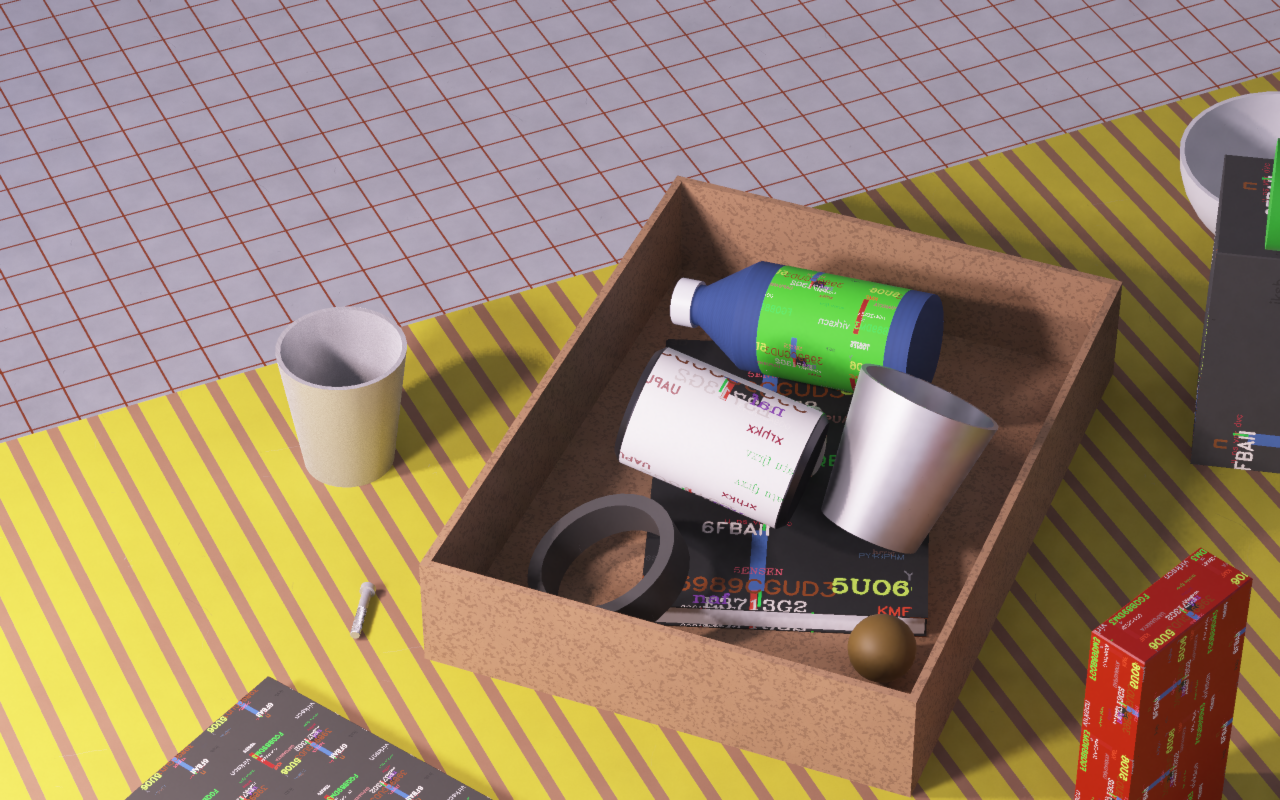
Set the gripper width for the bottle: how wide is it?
Approximately 0.2 feet.
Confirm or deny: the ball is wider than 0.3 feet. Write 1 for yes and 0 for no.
0
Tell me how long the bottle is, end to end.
Approximately 0.6 feet.
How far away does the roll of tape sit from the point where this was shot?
Approximately 7.1 feet.
